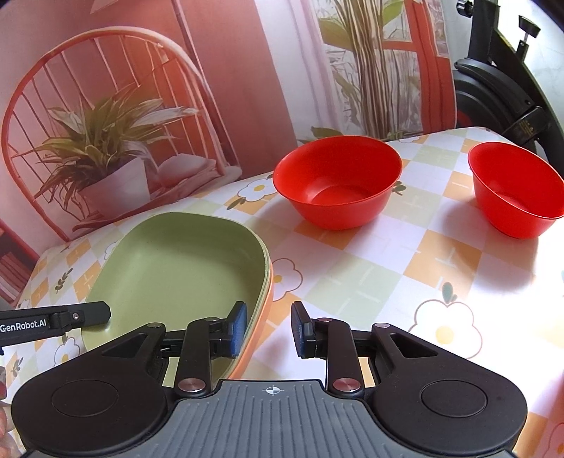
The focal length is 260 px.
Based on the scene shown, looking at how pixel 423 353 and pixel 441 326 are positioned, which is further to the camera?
pixel 441 326

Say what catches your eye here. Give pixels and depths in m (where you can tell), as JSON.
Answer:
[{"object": "green deep plate", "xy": [169, 268], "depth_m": 0.205}, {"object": "black exercise machine", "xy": [500, 85]}]

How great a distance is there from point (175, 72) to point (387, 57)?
1.244 feet

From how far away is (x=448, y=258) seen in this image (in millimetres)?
183

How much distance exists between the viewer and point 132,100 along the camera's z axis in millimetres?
326

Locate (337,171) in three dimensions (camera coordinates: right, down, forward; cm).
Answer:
(7.5, -8.3, 27.7)

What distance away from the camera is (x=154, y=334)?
8.2cm

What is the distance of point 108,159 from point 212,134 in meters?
0.189

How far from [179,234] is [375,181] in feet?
0.646

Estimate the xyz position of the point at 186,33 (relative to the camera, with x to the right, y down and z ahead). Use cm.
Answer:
(-12.3, -31.5, 28.1)

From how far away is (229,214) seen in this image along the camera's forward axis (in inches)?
12.22

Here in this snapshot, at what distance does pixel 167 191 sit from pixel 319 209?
0.344 metres

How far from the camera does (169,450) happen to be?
0.036m

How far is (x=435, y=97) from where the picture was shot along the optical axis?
419 mm

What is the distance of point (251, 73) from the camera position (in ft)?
1.175

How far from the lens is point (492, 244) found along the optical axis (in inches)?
6.84

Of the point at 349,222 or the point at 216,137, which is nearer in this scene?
the point at 349,222

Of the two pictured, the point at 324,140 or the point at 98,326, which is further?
the point at 324,140
